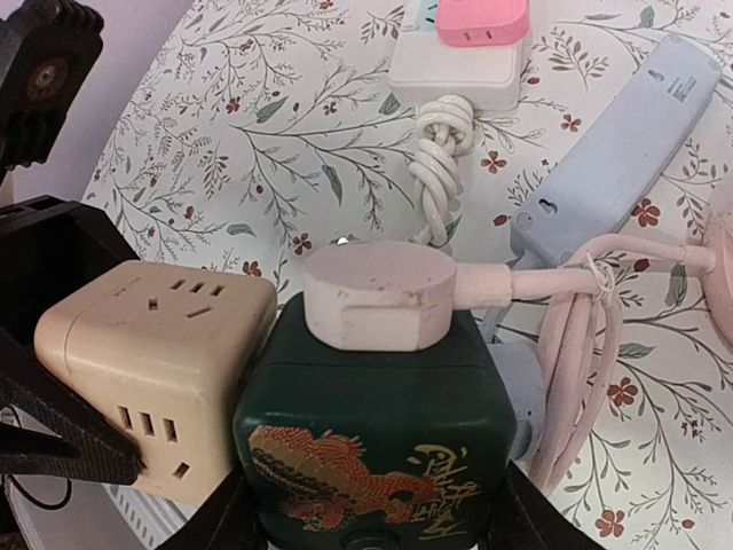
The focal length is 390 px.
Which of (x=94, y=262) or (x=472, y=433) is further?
(x=94, y=262)

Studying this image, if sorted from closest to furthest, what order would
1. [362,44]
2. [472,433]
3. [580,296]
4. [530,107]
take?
[472,433] < [580,296] < [530,107] < [362,44]

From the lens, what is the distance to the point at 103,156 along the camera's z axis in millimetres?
416

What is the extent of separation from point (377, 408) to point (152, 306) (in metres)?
0.065

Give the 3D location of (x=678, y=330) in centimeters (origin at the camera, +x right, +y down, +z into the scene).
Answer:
(16.1, 3.0, 15.7)

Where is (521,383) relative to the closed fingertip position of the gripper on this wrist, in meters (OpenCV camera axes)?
(0.043, -0.021, 0.011)

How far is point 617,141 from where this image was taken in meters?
0.163

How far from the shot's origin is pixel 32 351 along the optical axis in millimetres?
73

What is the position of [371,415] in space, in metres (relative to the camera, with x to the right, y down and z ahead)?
(0.001, 0.025, 0.066)

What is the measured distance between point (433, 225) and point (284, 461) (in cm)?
14.7

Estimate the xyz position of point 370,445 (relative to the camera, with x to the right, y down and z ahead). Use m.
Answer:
(0.000, 0.031, 0.066)

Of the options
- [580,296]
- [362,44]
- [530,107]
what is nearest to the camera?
[580,296]

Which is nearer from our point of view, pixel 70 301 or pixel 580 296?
pixel 70 301

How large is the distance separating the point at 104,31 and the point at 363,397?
582 millimetres

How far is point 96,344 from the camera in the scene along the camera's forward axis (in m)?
0.074

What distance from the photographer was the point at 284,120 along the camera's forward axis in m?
0.286

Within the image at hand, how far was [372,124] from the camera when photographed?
0.829 ft

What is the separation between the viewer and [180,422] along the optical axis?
7.6 cm

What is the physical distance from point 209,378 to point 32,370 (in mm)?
49

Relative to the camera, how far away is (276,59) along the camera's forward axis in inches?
12.11

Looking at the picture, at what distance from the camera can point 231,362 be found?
82mm

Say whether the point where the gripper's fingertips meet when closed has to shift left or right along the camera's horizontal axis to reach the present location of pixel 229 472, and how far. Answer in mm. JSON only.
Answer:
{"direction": "left", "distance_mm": 32}

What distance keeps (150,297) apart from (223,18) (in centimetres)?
41.9

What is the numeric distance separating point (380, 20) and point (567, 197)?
0.213 m

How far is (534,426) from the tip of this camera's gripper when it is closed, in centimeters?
4.8

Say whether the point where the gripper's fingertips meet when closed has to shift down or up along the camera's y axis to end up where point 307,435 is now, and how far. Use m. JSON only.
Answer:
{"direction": "up", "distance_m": 0.023}
